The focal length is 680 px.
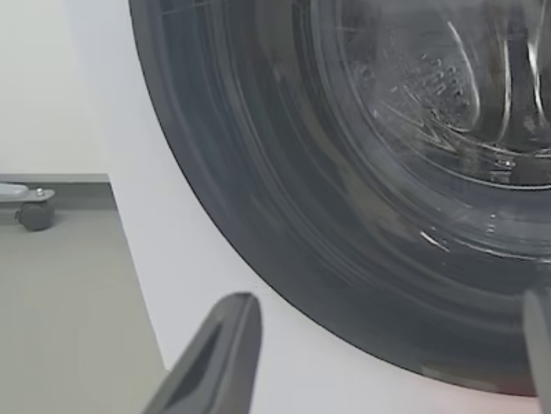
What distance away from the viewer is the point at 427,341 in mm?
429

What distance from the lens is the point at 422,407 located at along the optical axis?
0.485 metres

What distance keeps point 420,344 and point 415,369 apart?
1.9 centimetres

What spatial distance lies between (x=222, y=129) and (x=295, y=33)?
0.229ft

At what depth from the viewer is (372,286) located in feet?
1.418

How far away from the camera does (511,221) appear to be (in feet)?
1.375

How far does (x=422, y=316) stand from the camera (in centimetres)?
42.7

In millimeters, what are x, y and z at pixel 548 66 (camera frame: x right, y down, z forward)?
(168, -87, 399)

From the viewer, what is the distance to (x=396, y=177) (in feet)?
1.403

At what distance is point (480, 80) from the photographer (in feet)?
1.348

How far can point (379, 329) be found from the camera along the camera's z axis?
1.432 ft

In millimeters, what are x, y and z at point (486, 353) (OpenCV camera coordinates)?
(136, 95, 418)

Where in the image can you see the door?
(216,54)
